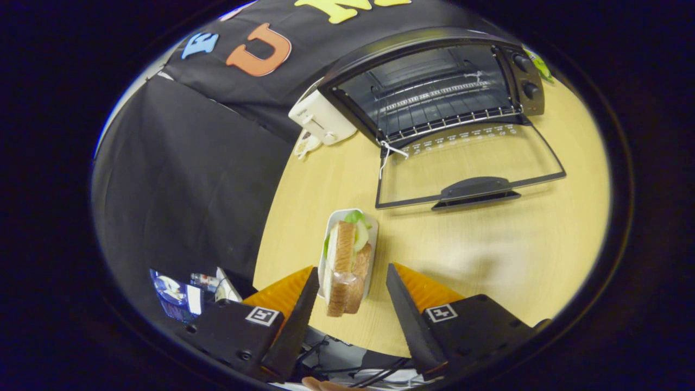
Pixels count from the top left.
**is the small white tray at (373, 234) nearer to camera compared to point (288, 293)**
no

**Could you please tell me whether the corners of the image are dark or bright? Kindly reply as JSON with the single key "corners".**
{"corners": "dark"}

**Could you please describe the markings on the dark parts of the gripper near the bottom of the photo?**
Each side of the gripper has a square black-and-white marker on it.

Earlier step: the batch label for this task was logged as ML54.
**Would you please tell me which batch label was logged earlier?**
The batch label logged earlier was ML54.

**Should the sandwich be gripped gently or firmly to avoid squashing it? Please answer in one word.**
Gently

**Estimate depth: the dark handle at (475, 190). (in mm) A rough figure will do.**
165 mm

